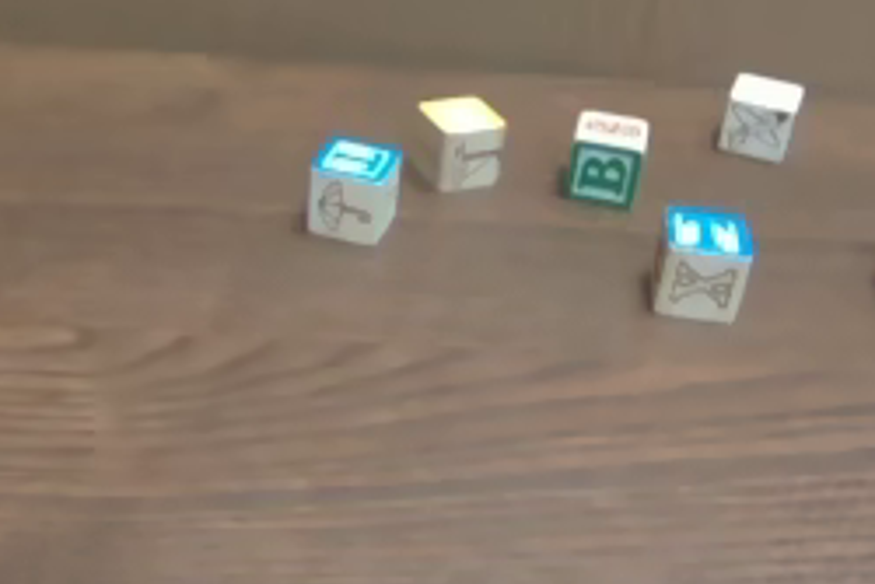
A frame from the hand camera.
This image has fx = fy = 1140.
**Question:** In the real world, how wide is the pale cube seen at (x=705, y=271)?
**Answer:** About 3.2 cm

